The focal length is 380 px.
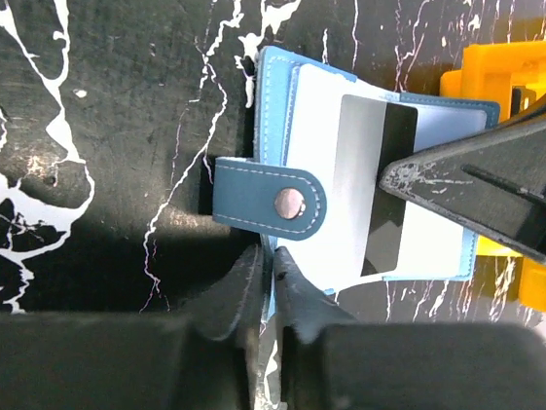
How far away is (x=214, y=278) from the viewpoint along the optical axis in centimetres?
14.2

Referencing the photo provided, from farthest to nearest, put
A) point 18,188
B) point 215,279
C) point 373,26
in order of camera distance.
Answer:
point 373,26
point 215,279
point 18,188

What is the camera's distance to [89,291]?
0.361 feet

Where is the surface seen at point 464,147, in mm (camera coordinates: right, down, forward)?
(83, -25, 164)

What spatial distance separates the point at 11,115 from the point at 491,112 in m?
0.21

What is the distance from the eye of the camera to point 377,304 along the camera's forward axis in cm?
22.9

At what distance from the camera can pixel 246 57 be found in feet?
0.45

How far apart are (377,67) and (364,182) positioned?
0.07m

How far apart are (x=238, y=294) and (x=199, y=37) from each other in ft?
0.28

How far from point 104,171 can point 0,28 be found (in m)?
0.04

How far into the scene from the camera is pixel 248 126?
5.63 inches

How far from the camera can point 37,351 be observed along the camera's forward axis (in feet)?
0.11

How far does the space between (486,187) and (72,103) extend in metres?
0.16

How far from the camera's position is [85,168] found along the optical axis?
0.344 feet

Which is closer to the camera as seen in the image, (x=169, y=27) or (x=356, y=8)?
(x=169, y=27)

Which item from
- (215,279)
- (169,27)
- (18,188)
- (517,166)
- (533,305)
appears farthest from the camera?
(533,305)

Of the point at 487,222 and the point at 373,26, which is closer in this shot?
the point at 487,222

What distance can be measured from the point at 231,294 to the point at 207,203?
1.92 inches

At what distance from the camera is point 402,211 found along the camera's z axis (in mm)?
192

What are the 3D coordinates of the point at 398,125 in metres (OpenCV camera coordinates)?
(0.060, -0.038, 0.180)

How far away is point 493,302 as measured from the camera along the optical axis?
0.40m

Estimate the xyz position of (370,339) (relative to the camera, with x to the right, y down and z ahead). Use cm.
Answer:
(0.9, 1.2, 3.4)

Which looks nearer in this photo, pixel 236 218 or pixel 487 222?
pixel 236 218
